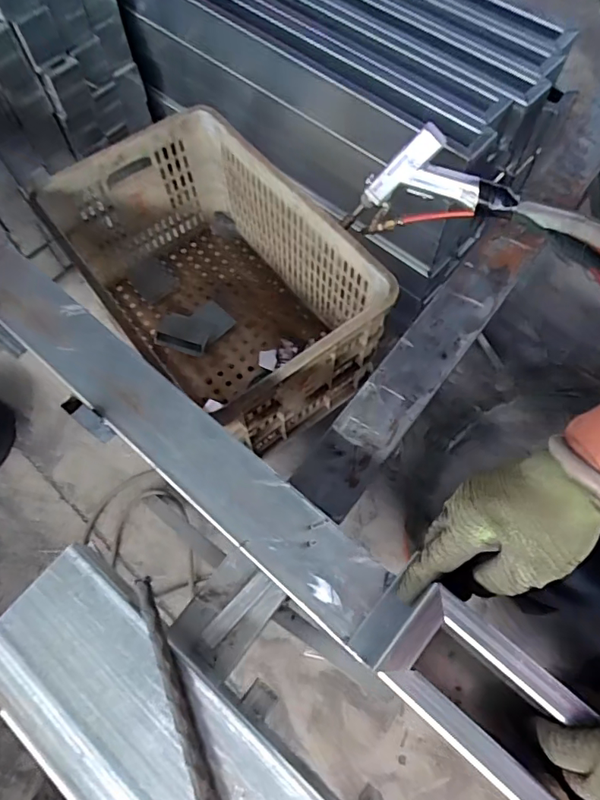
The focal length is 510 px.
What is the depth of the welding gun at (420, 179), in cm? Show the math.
Opposite edges: (343, 226), (517, 196)
True span ≈ 27.6 cm
Span in pixels = √((517 - 343)² + (226 - 196)²) = 177 px
Distance from the camera = focal length × true span / span in pixels = 510 × 27.6 / 177 = 79.5 cm
